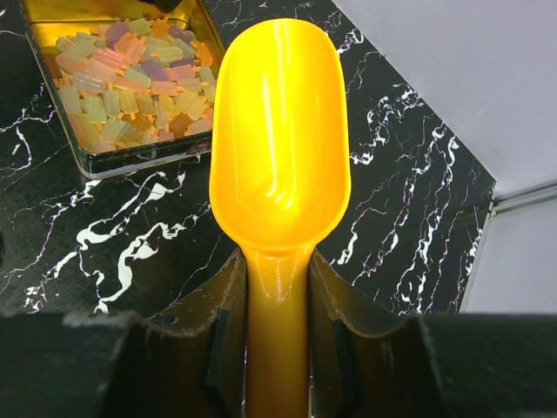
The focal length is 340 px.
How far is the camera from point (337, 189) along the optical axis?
147 millimetres

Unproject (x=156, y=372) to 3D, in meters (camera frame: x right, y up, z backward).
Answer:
(-0.018, -0.022, -0.047)

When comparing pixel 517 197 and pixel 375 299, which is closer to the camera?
pixel 375 299

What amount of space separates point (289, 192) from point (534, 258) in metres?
0.537

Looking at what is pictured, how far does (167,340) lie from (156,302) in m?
0.300

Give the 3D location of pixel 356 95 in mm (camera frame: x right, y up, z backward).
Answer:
(115, 182, -526)

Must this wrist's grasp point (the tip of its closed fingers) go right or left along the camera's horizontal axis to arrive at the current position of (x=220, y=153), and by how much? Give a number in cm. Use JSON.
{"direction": "left", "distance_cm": 2.5}

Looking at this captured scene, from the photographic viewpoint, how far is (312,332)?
0.123m

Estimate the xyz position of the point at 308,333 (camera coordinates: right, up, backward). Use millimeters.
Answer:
(10, -46, -128)

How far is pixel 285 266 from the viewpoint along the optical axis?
12.6 cm

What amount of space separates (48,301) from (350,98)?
0.454 metres

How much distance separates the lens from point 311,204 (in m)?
0.154

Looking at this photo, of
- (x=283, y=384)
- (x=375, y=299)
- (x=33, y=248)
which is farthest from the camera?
(x=375, y=299)

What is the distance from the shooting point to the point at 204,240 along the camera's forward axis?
354mm

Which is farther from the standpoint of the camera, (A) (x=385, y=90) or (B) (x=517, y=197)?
(B) (x=517, y=197)

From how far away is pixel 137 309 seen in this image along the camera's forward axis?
0.308 meters

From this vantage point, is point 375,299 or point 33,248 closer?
point 33,248

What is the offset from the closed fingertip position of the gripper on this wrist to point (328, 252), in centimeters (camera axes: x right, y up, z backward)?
(5.9, -2.9, -27.2)

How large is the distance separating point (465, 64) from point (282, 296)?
56.3cm

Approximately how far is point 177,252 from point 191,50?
0.232m

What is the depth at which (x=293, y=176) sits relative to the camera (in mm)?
161

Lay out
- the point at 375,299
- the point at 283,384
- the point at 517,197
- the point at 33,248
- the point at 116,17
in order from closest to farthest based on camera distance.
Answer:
the point at 283,384, the point at 33,248, the point at 116,17, the point at 375,299, the point at 517,197

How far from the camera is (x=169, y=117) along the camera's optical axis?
360mm

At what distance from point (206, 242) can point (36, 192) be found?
6.21 inches

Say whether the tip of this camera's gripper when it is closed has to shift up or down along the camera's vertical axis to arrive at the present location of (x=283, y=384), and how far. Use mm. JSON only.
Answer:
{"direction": "down", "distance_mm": 41}

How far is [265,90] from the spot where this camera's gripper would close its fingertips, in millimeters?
84

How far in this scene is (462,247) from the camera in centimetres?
54.4
